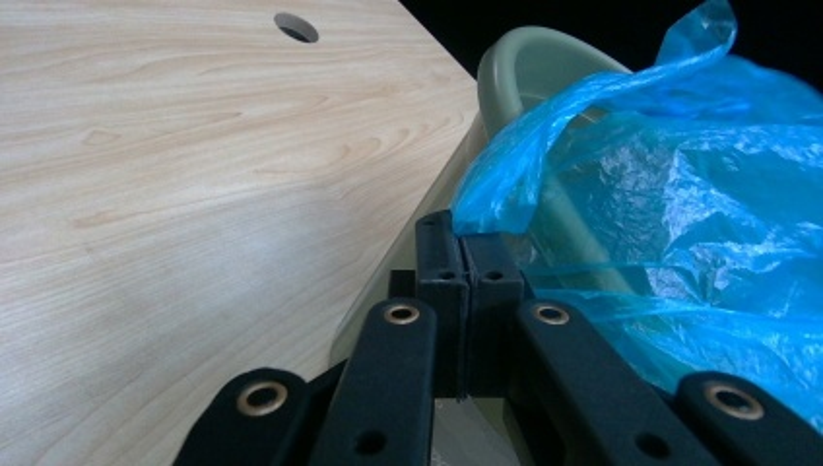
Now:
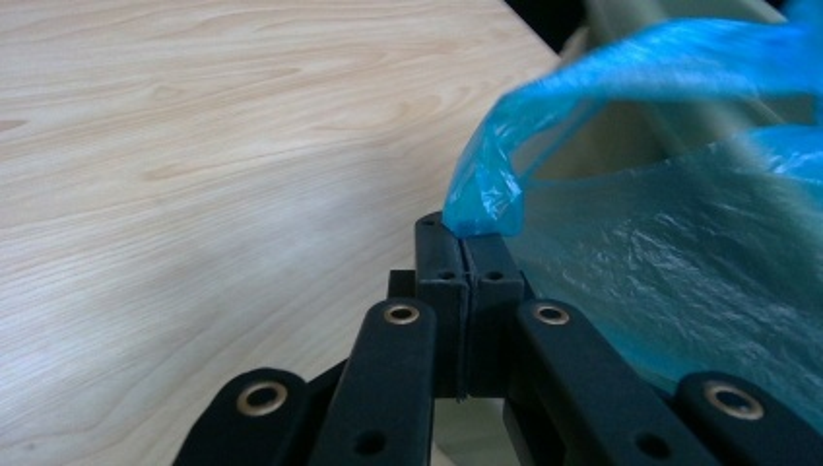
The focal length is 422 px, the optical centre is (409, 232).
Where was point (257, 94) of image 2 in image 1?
[196, 138]
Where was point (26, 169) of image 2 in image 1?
out of view
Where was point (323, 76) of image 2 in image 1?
[265, 120]
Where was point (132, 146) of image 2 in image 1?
[62, 193]
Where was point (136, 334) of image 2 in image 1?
[59, 390]
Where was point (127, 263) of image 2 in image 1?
[51, 314]
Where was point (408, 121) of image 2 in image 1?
[349, 163]
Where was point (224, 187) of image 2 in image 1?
[159, 233]
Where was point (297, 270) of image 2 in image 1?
[234, 315]
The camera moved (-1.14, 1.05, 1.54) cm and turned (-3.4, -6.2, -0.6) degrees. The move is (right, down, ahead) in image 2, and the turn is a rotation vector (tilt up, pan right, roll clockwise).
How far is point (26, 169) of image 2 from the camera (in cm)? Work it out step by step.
In image 1: out of view, so can't triangulate
Depth ≈ 20.6 cm
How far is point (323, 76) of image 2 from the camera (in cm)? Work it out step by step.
In image 1: (265, 120)
Lens distortion: small
With the camera's turn undone = (265, 120) rotated by (3.4, 6.2, 0.6) degrees = (314, 95)
Parallax in y = 95 - 76 = 19 px
Pixels from centre = 95 - 232 = -137 px
Depth = (focal length * move down - pixels from centre * move ahead) / parallax = (422 * 1.05 - (-137) * 1.54) / 19 = (443.1 - (-210.98)) / 19 = 654.08 / 19 = 34.4 cm
